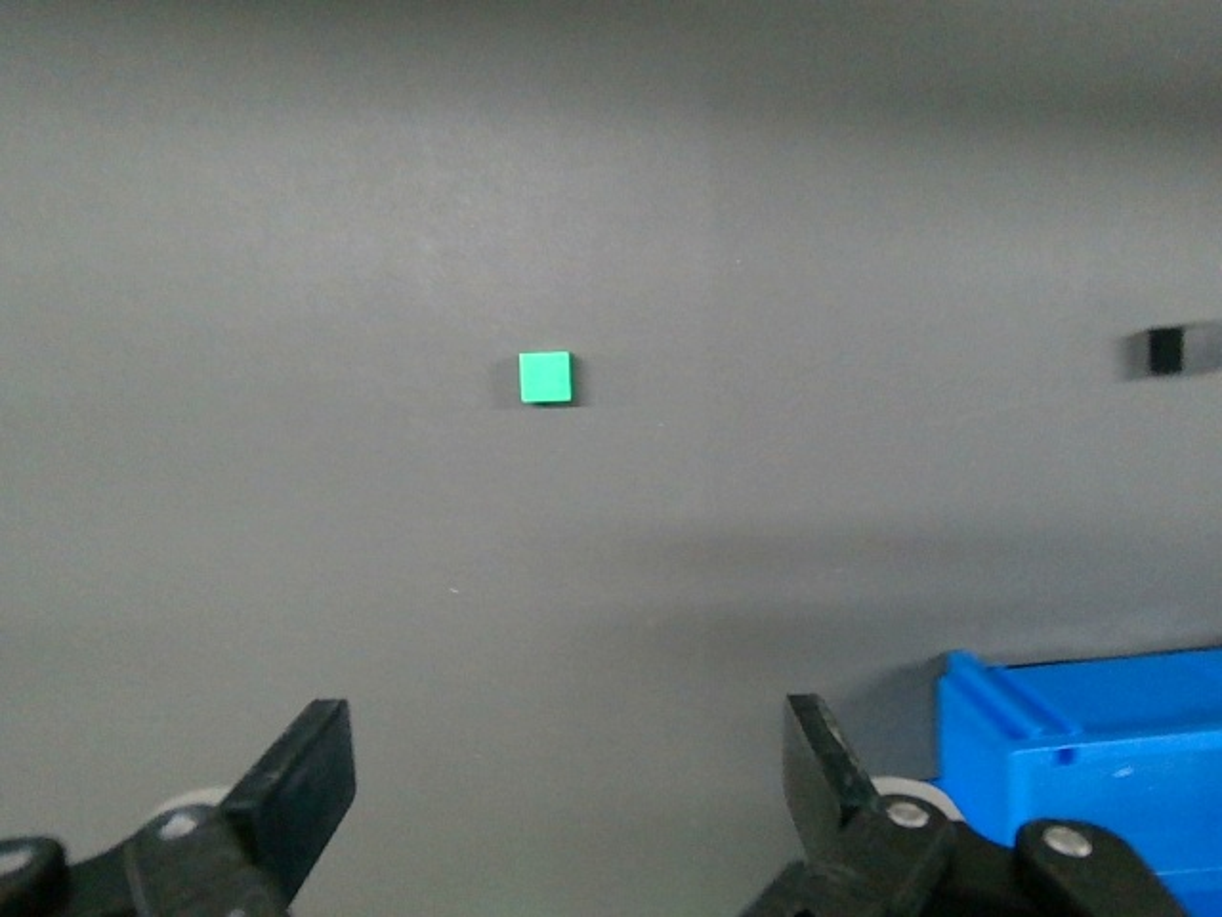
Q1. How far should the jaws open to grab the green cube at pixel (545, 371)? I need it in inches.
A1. 1.5 in

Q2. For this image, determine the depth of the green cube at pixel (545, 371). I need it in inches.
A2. 21.1 in

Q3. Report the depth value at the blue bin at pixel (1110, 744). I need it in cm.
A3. 45.7 cm

